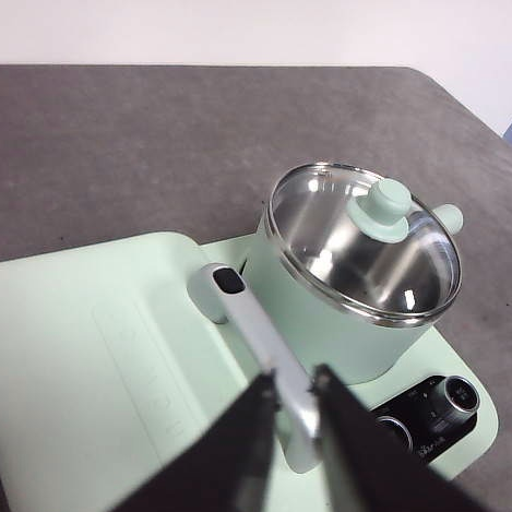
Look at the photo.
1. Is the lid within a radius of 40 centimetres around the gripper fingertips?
yes
